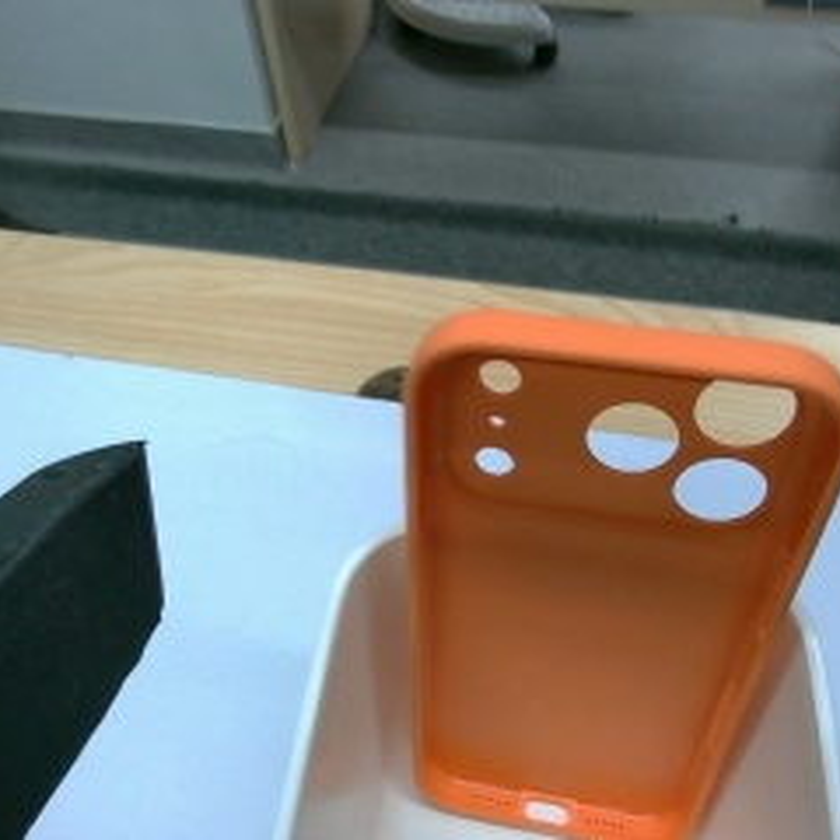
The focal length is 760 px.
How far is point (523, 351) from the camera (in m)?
0.118
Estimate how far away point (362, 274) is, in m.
0.382
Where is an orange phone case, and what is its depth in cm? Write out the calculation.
Location: (603, 600)
Endpoints: (409, 558), (788, 601)
Size in the image = √((788 − 409)² + (601 − 558)²) = 381 px
True size ≈ 7.1 cm
Depth = focal length × true size / size in the image = 760 × 7.1 / 381 = 14.2 cm
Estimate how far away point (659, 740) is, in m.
0.177
